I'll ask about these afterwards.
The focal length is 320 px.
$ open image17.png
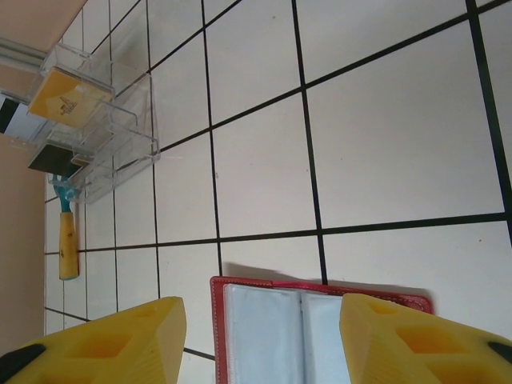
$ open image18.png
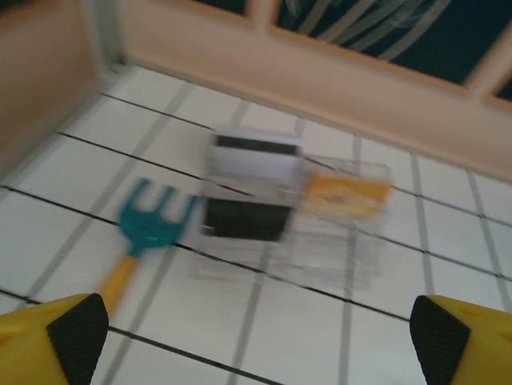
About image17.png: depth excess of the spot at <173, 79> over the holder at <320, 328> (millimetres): 136
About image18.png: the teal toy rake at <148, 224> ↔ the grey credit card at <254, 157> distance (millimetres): 131
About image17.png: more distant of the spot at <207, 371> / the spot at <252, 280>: spot at <207, 371>
